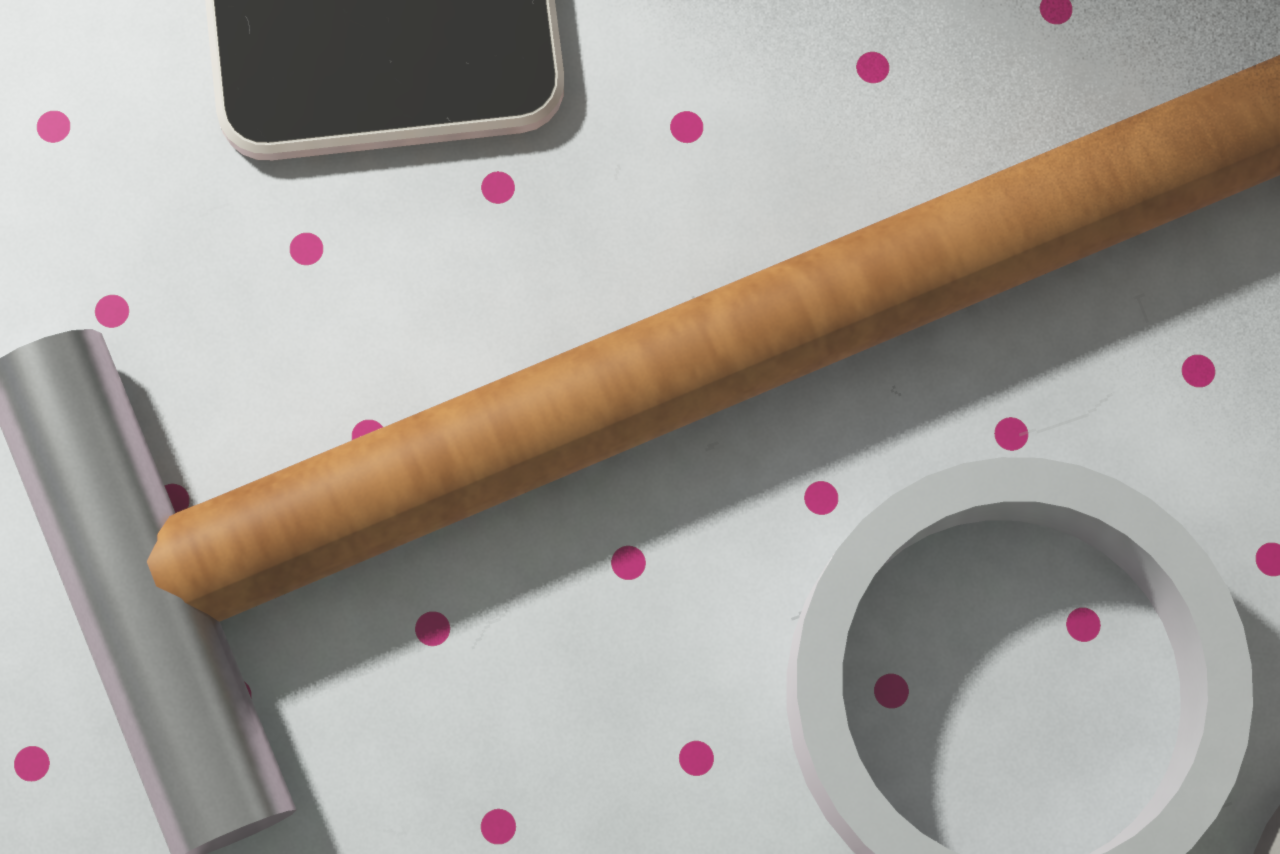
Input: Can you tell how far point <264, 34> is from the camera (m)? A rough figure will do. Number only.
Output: 0.59
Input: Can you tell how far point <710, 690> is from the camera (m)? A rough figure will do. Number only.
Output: 0.58
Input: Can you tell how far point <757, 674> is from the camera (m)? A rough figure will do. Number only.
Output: 0.58
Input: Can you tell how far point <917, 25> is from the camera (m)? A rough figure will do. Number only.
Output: 0.61
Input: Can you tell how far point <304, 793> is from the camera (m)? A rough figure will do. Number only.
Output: 0.57
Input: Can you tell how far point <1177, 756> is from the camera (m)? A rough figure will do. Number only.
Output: 0.57
